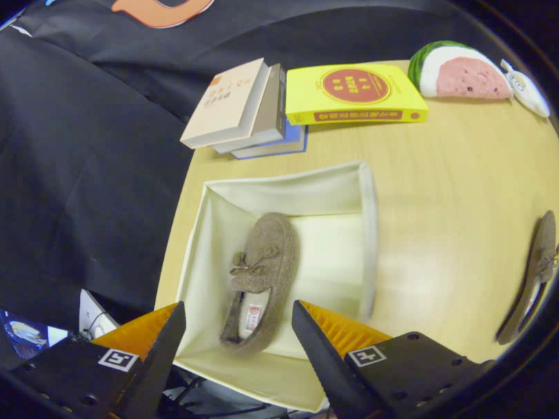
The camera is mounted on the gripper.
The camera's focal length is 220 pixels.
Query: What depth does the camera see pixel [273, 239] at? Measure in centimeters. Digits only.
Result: 30.7
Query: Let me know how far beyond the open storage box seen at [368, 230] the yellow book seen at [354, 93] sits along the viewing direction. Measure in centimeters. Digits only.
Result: 17.8
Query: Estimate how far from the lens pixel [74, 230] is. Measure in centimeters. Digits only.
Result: 60.8
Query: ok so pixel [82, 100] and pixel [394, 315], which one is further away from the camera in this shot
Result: pixel [82, 100]
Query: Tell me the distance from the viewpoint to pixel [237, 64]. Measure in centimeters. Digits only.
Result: 58.4
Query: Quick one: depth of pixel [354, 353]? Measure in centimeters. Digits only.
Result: 7.2
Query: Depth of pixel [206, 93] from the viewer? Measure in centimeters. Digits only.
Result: 47.4
